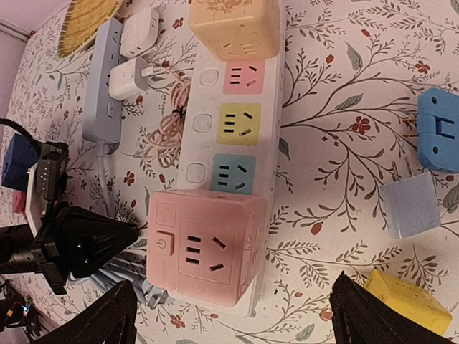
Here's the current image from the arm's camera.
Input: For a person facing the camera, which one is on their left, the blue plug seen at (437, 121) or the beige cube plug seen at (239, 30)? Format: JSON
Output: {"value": "the blue plug"}
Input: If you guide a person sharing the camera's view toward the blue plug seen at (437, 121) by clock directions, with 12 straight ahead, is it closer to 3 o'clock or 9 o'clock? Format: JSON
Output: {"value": "3 o'clock"}
